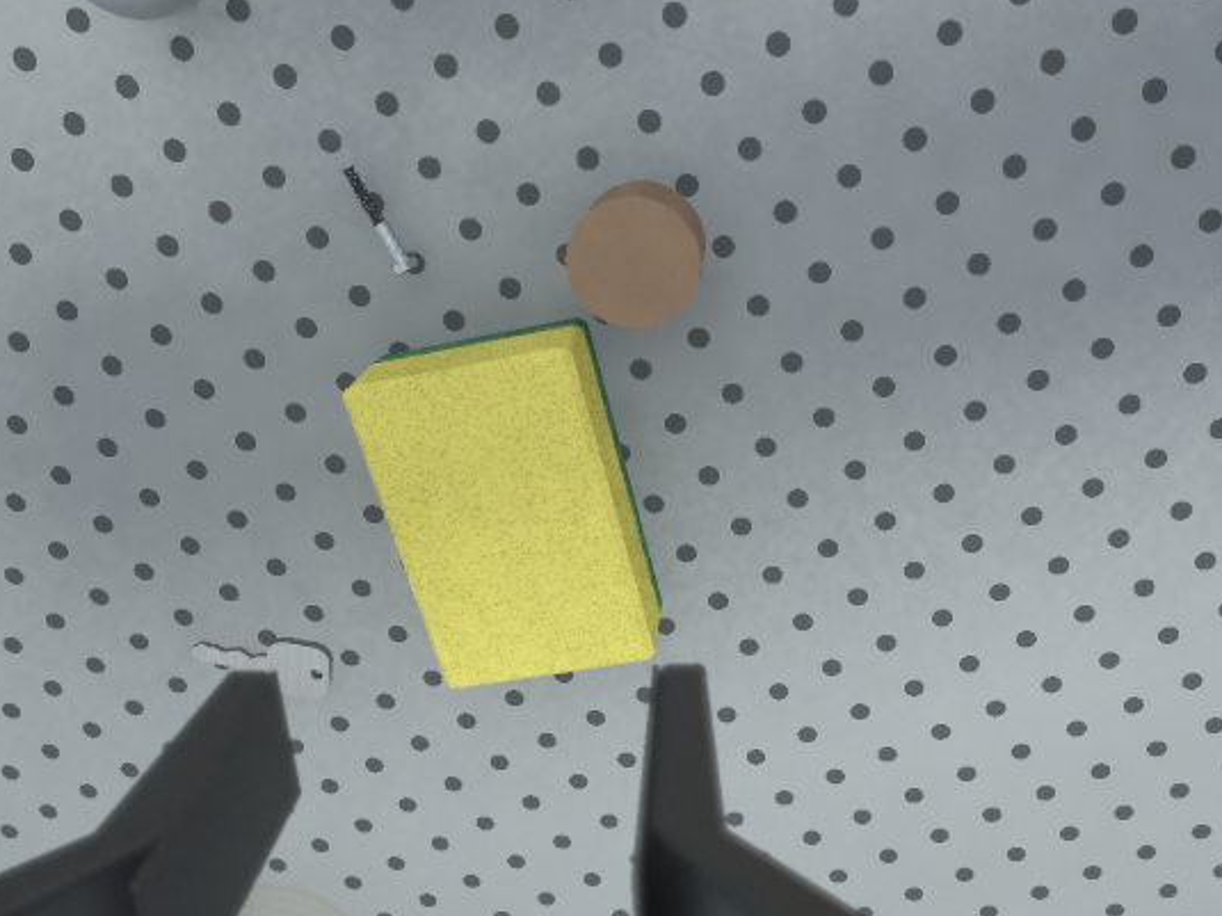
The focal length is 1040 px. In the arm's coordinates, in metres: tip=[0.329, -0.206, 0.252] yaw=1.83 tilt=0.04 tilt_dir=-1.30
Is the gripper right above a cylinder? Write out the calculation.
Cylinder: at (636, 254)
Going straight down, the gripper lands at: (644, 296)
Gap right in the picture: about -0.001 m
Gap up in the picture: about 0.011 m
Picture right, in the arm's axes = (cos(yaw), sin(yaw)) = (cos(1.83), sin(1.83)) = (-0.256, 0.967)
Picture up, in the arm's axes = (-sin(yaw), cos(yaw)) = (-0.967, -0.256)
Move = gap right * picture right + gap up * picture up = -0.001 * (-0.256, 0.967) + 0.011 * (-0.967, -0.256) = (-0.010, -0.004) m
Target = tip + move = (0.329, -0.206) + (-0.010, -0.004) = (0.319, -0.210) m
Distance to move = sqrt((-0.010)^2 + (-0.004)^2) = 0.011 m
Lined up (within 0.02 m)? 0.011 < 0.02, so yes
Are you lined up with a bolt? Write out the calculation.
Bolt: at (380, 225)
Going straight down, the gripper lands at: (644, 296)
Gap right in the picture: about -0.070 m
Gap up in the picture: about 0.016 m
Picture right, in the arm's axes = (cos(yaw), sin(yaw)) = (cos(1.83), sin(1.83)) = (-0.256, 0.967)
Picture up, in the arm's axes = (-sin(yaw), cos(yaw)) = (-0.967, -0.256)
Move = gap right * picture right + gap up * picture up = -0.070 * (-0.256, 0.967) + 0.016 * (-0.967, -0.256) = (0.002, -0.072) m
Target = tip + move = (0.329, -0.206) + (0.002, -0.072) = (0.331, -0.278) m
Distance to move = sqrt(0.002^2 + (-0.072)^2) = 0.072 m
Lined up (within 0.02 m)? 0.072 >= 0.02, so no
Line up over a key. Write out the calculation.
Key: at (284, 659)
Going straight down, the gripper lands at: (644, 296)
Gap right in the picture: about -0.120 m
Gap up in the picture: about -0.120 m
Picture right, in the arm's axes = (cos(yaw), sin(yaw)) = (cos(1.83), sin(1.83)) = (-0.256, 0.967)
Picture up, in the arm's axes = (-sin(yaw), cos(yaw)) = (-0.967, -0.256)
Move = gap right * picture right + gap up * picture up = -0.120 * (-0.256, 0.967) + (-0.120) * (-0.967, -0.256) = (0.147, -0.085) m
Target = tip + move = (0.329, -0.206) + (0.147, -0.085) = (0.476, -0.291) m
Distance to move = sqrt(0.147^2 + (-0.085)^2) = 0.170 m
Lined up before the move (within 0.02 m)? 0.170 >= 0.02, so no
